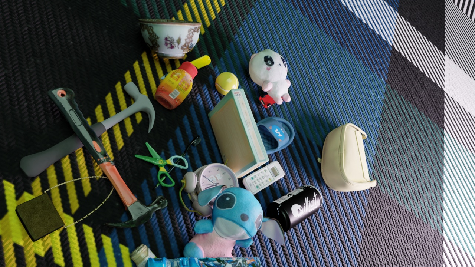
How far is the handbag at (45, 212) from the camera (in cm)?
67.8
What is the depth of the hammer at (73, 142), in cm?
74.8
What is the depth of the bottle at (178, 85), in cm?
88.0
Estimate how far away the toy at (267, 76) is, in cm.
102.7
